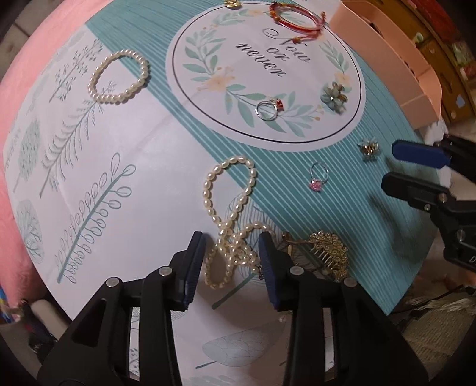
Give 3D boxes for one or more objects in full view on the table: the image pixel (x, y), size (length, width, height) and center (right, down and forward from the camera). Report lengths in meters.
- flower hair claw clip: [333, 98]; [0.025, 0.021, 0.015]; [0.086, -0.081, 0.126] m

